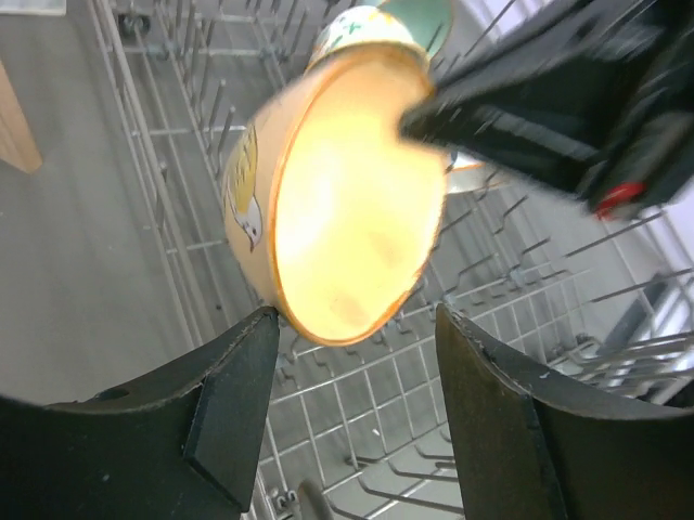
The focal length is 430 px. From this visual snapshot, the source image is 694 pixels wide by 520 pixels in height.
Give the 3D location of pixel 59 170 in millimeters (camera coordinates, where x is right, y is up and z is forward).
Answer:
(-247, 76, 353)

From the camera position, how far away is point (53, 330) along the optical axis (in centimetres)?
31.2

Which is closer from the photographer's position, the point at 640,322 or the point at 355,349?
the point at 355,349

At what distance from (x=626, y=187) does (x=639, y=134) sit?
0.76 inches

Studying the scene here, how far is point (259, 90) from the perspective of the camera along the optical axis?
466mm

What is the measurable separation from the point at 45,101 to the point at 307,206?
32.8 cm

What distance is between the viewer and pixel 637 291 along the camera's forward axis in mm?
606

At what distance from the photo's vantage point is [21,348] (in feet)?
0.986

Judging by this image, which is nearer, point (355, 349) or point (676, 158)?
point (676, 158)

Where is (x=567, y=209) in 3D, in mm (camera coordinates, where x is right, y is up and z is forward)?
(311, 74, 609)

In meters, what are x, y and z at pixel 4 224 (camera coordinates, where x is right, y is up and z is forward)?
(-0.268, 0.028, 0.323)

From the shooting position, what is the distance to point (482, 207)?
1.756 feet

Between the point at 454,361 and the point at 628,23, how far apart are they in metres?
0.109

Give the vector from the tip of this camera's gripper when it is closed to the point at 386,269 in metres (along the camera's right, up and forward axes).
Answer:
(0.015, 0.015, 0.047)

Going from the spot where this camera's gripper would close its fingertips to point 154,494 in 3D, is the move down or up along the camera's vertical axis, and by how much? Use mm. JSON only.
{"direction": "down", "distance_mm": 17}

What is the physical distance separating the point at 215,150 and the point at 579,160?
0.350 meters

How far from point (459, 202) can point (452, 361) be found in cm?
42.8

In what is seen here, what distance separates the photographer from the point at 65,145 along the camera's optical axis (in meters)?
0.362

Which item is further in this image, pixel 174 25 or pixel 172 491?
pixel 174 25

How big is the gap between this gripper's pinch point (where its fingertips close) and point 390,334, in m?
0.282

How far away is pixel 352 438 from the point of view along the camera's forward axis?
0.371 m

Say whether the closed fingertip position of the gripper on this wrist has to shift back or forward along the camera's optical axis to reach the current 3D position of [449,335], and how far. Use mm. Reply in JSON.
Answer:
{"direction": "back", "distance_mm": 25}

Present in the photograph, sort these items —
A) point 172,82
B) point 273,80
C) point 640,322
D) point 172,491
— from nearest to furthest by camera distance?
1. point 172,491
2. point 172,82
3. point 273,80
4. point 640,322

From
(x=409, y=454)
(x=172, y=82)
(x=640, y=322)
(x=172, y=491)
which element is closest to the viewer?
(x=172, y=491)

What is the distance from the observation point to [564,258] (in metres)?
0.565

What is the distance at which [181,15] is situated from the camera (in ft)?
1.483

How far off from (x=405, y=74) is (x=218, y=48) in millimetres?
382
